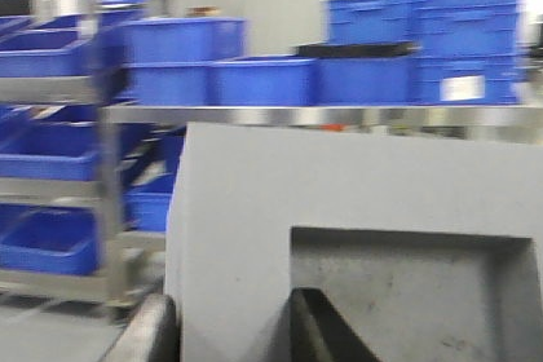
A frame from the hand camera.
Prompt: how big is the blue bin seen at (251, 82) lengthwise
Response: around 1.2 ft

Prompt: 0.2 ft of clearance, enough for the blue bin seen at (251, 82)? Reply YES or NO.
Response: NO

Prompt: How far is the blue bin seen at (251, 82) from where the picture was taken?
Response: around 7.2 ft

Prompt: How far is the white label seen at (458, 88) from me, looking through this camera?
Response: around 6.8 ft

